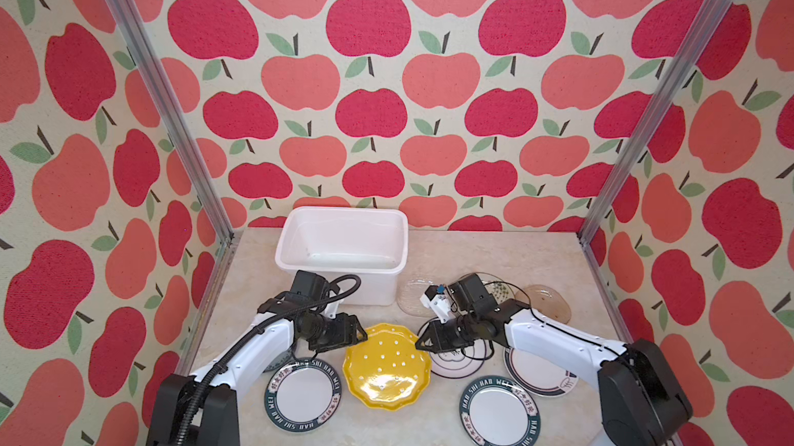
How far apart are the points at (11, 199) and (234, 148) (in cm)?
55.8
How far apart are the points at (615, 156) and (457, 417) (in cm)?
83.0
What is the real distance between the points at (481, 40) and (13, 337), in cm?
103.6
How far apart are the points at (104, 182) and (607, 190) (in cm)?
126.5
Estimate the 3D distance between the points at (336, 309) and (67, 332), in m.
0.471
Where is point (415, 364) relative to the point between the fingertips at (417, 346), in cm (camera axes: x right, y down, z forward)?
-0.7, 3.7, -2.4
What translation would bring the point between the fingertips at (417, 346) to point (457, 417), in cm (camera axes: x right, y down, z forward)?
8.9, 15.9, -1.4
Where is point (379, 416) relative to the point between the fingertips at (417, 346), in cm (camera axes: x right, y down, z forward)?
-8.9, 16.2, 0.3
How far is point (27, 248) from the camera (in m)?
0.575
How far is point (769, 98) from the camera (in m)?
0.665
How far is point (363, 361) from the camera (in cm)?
84.2
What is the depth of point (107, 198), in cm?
74.4
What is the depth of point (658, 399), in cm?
48.4
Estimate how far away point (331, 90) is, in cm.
93.0
